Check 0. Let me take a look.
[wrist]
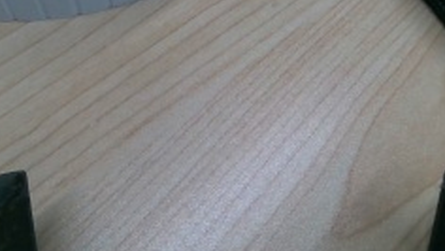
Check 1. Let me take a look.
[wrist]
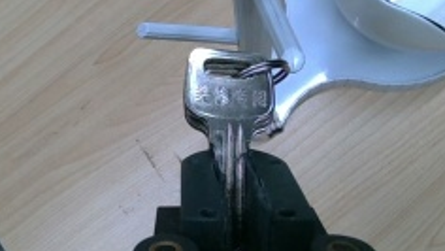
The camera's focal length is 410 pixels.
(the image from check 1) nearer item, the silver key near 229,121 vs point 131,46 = silver key near 229,121
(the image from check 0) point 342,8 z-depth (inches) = 5.4
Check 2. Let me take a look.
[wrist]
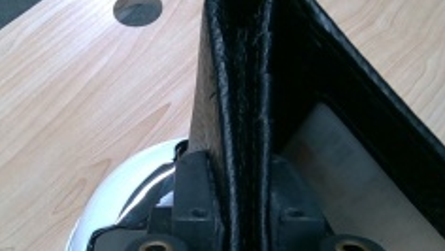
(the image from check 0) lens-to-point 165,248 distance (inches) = 3.7
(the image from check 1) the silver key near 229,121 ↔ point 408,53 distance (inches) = 11.0
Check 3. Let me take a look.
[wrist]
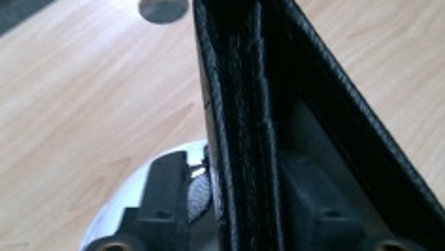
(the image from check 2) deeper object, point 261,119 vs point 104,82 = point 104,82
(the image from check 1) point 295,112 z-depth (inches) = 13.5
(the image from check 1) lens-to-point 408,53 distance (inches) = 13.1
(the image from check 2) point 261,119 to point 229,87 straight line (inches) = 0.4
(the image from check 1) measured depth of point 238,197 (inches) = 3.8
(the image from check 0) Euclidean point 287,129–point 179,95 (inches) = 1.2
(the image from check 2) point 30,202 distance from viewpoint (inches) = 12.0
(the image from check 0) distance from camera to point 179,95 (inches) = 4.6
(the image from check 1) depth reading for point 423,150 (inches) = 13.0
